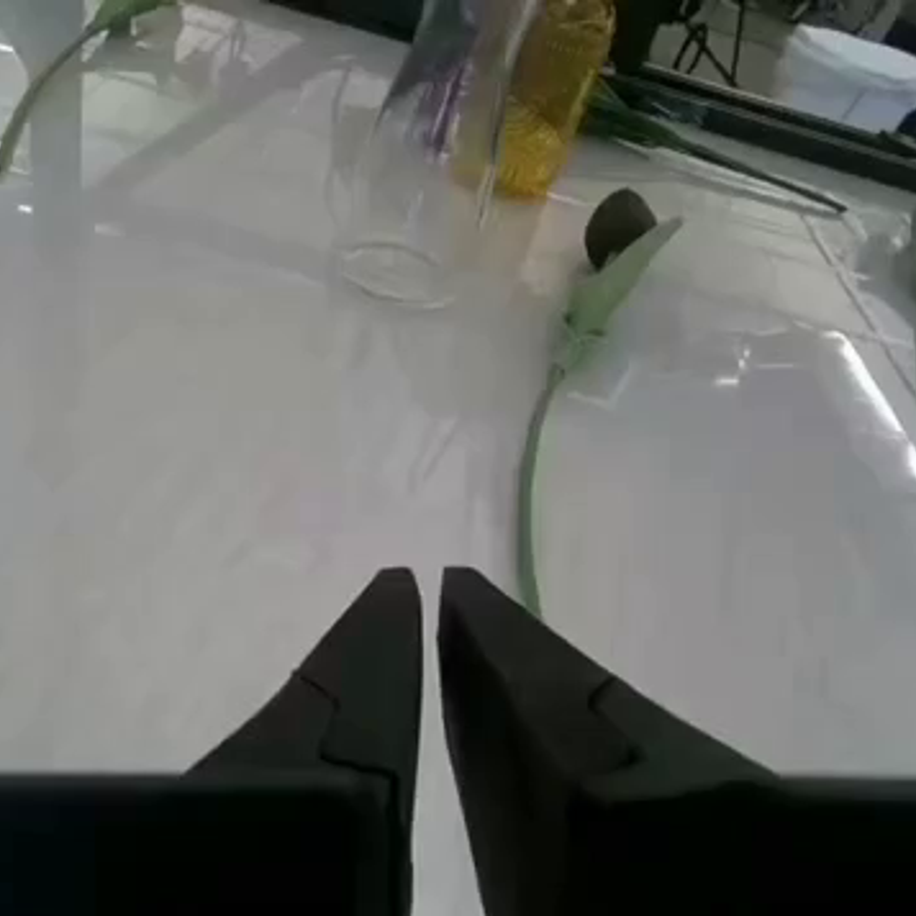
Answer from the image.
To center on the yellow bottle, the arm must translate right.
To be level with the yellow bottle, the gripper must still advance 37.9 centimetres.
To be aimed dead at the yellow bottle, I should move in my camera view up.
